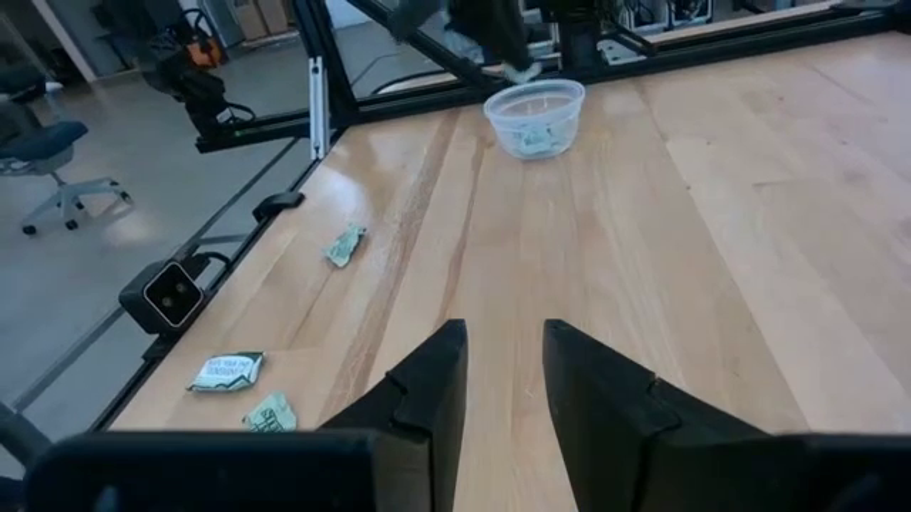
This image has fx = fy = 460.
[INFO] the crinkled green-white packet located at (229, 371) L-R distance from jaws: 16.9 centimeters left
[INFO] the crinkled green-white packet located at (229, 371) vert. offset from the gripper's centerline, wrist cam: 13.0 centimeters down
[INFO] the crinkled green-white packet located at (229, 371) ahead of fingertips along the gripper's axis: 17.5 centimeters
